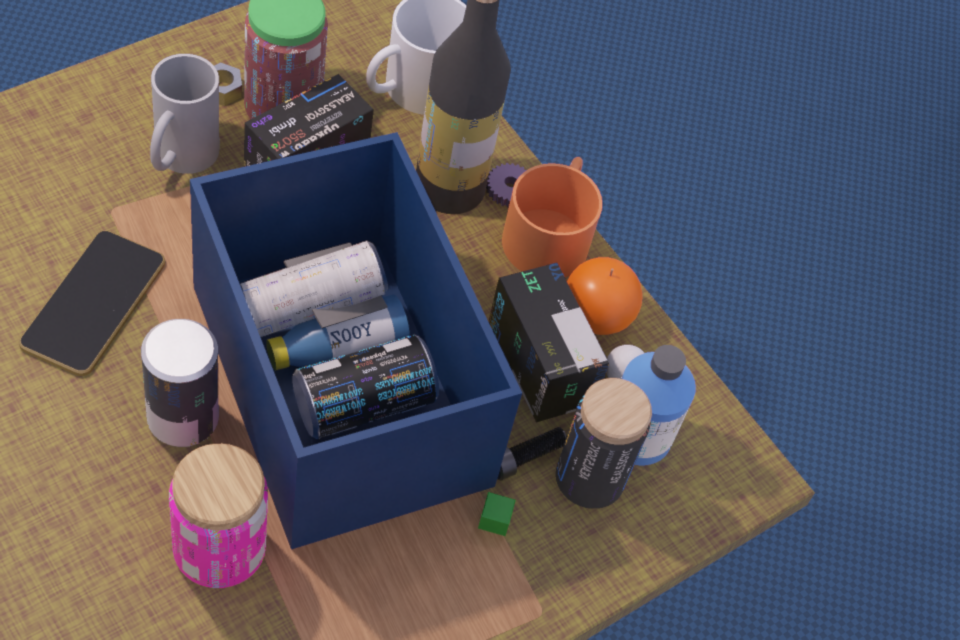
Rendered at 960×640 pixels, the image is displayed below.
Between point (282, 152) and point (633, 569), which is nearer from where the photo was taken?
point (633, 569)

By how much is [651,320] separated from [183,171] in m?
0.506

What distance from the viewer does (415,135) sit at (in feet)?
5.626

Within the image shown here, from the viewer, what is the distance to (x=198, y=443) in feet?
4.816

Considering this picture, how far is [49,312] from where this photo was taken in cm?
152.1

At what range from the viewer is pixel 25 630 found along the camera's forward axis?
1353 mm

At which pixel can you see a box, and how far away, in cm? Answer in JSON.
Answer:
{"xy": [308, 123], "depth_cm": 161.3}

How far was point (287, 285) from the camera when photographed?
57.80 inches

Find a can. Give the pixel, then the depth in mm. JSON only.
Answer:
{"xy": [181, 382], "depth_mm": 1371}

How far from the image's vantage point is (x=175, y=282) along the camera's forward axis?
5.147ft

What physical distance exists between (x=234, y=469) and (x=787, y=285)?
160.2cm

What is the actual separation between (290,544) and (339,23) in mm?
651

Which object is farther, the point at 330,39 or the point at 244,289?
the point at 330,39

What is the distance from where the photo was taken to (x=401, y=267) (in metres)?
1.566

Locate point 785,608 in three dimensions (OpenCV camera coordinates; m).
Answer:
(0.460, 0.434, 2.391)

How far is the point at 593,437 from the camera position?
1.392 metres

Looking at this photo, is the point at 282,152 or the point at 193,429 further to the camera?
the point at 282,152

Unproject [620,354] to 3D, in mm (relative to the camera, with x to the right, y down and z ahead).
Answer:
(136, 33, 1541)

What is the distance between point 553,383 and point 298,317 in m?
0.245
